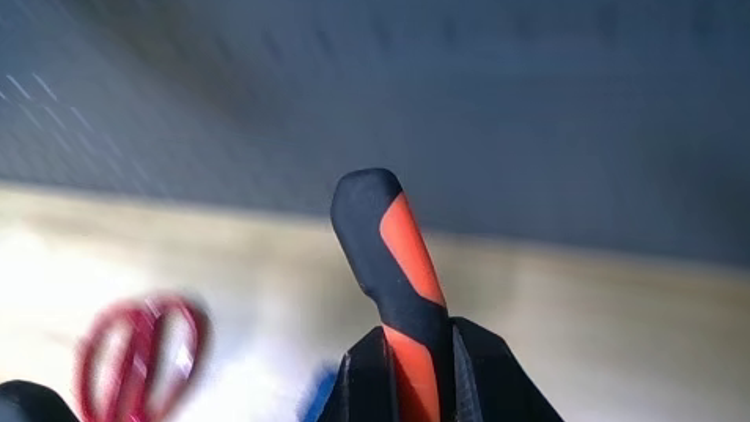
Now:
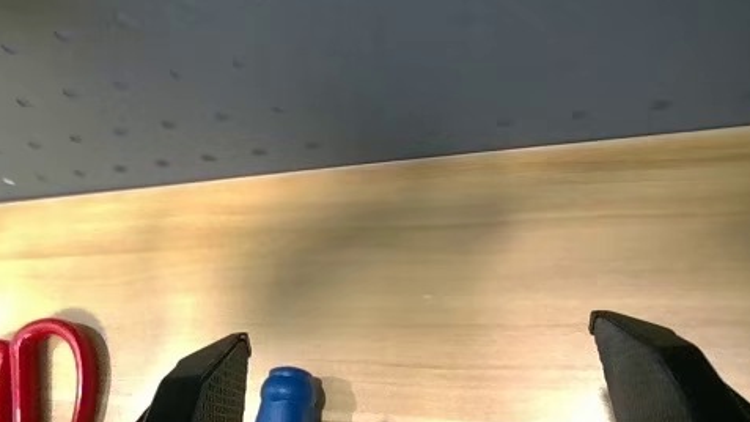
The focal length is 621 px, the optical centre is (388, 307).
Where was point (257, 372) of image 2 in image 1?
[314, 367]
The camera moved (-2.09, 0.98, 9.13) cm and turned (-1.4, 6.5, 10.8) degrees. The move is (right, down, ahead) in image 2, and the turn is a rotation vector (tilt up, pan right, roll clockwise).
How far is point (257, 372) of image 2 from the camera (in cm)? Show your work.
Match in image 1: (314, 367)
Lens distortion: small
Without the rotation = (314, 367) rotated by (1.4, -6.5, -10.8) degrees = (253, 372)
Disparity in x = 253 − 257 = -4 px, too small to triangulate
Depth by eye ≈ 23.8 cm
